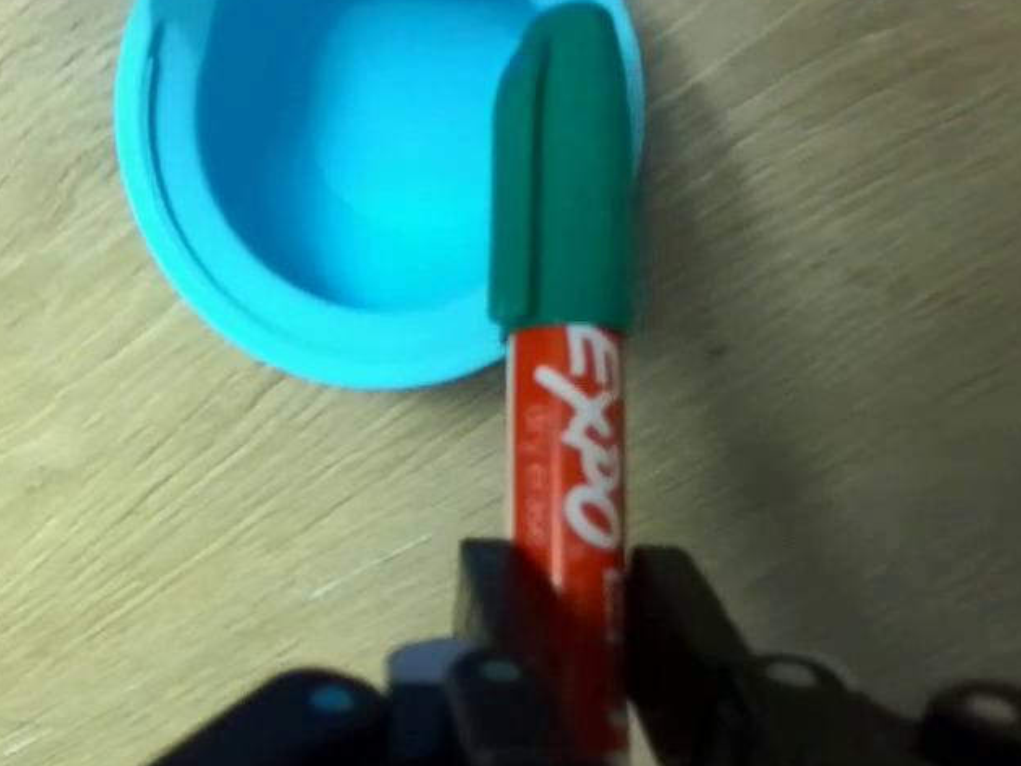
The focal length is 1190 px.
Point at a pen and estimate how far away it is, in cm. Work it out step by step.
Location: (562, 114)
Endpoints: (508, 380), (622, 380)
Size in the image = 622 − 508 = 114 px
Real size ≈ 1.6 cm
Distance from the camera = focal length × real size ÷ size in the image = 1190 × 1.6 ÷ 114 = 16.7 cm
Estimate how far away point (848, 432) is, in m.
0.299
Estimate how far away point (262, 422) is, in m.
0.330
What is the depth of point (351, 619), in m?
0.346
